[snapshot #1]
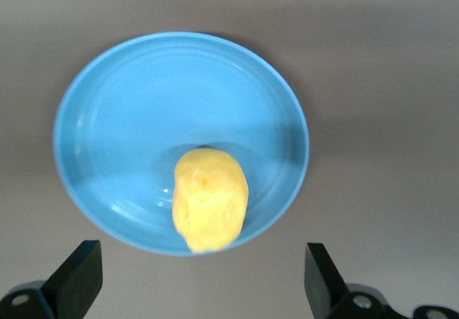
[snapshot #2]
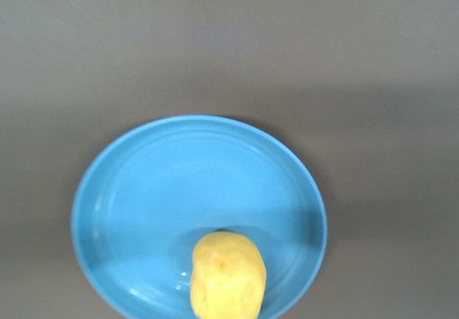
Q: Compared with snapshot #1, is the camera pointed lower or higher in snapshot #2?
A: higher
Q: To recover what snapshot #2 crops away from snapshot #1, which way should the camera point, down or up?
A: down
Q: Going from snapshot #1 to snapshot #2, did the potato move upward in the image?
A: no
